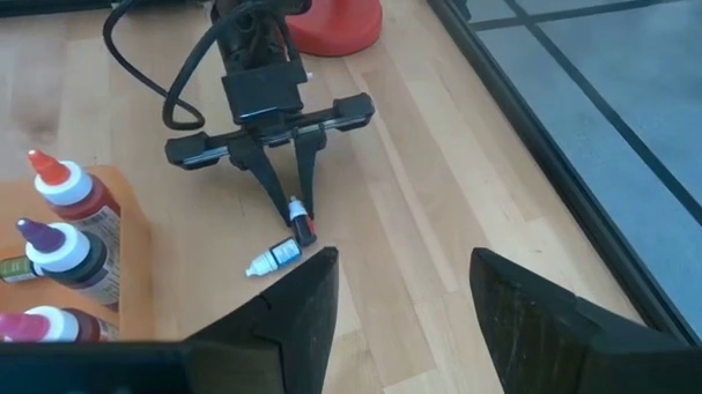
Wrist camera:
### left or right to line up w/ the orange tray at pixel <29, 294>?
left

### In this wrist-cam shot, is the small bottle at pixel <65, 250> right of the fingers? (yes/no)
no

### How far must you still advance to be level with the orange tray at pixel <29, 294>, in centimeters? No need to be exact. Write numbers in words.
sixteen centimetres

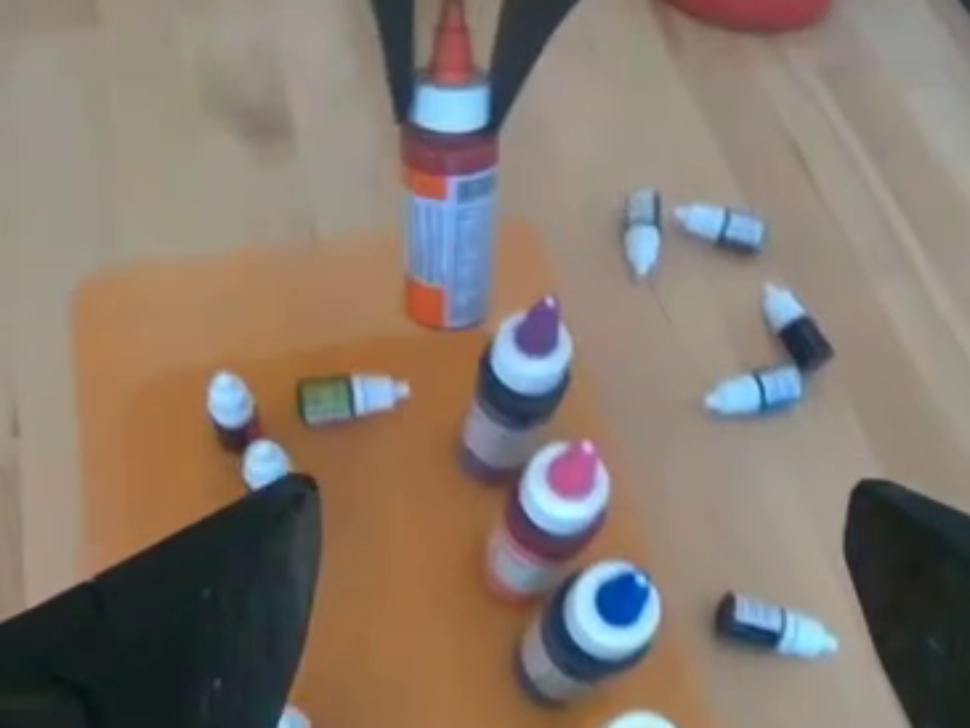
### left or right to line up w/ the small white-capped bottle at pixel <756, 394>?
right

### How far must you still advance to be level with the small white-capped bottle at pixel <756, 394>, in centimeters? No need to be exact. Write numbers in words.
twenty-eight centimetres

